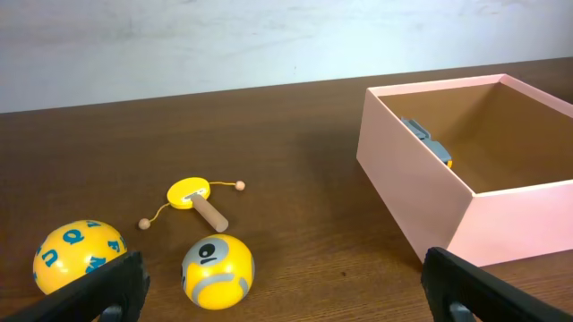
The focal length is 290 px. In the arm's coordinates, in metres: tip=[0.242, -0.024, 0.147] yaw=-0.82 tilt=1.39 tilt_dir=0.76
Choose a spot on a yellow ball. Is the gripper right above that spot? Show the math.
Yellow ball: at (84, 244)
Spot straight below the gripper: below the picture
Offset right in the picture ≈ -0.160 m
Offset up in the picture ≈ 0.084 m
Picture right, in the arm's axes = (cos(yaw), sin(yaw)) = (cos(-0.82), sin(-0.82)) = (0.682, -0.731)
Picture up, in the arm's axes = (-sin(yaw), cos(yaw)) = (0.731, 0.682)
Move = offset right · picture right + offset up · picture up = -0.160 · (0.682, -0.731) + 0.084 · (0.731, 0.682) = (-0.048, 0.174) m
Target = tip + move = (0.242, -0.024) + (-0.048, 0.174) = (0.194, 0.150) m
Distance to move = √((-0.048)² + 0.174²) = 0.180 m
Lined up (within 0.02 m)? 0.180 ≥ 0.02, so no
